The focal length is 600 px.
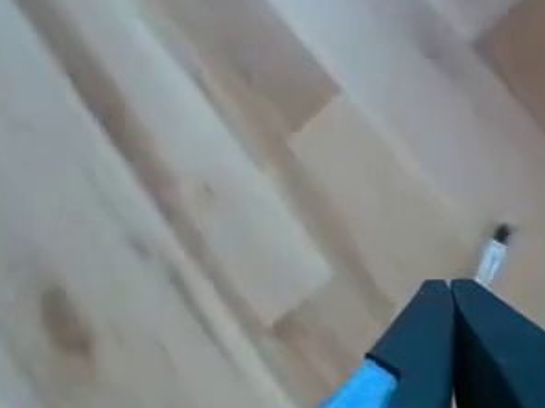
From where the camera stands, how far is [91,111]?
0.267 m

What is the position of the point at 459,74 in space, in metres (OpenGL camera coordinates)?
(0.064, 0.045, -0.197)

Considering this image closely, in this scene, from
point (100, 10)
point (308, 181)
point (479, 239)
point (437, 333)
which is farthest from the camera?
point (100, 10)

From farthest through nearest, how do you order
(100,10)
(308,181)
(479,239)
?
(100,10)
(308,181)
(479,239)

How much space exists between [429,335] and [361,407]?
0.79 inches

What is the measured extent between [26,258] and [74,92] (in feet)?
0.240

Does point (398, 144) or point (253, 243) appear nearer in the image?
point (398, 144)

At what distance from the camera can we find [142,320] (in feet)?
0.830

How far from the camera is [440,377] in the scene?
6.5 cm

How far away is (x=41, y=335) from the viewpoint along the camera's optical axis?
0.904 ft

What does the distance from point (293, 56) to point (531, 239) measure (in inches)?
4.32

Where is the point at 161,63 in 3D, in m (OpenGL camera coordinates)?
(-0.043, 0.056, -0.252)

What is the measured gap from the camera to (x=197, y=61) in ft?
0.802

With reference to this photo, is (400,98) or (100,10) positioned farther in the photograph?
(100,10)

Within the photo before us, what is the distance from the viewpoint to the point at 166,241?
249mm

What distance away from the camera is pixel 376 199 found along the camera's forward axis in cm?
21.0

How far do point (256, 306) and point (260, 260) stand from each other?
0.057ft

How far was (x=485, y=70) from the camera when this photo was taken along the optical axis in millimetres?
193

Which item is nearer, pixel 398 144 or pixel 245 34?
pixel 398 144

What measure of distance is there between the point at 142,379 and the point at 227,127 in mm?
105

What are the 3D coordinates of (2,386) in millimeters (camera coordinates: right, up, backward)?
(-112, -78, -284)

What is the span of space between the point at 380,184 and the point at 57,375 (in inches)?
6.28

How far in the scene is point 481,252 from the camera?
0.192m
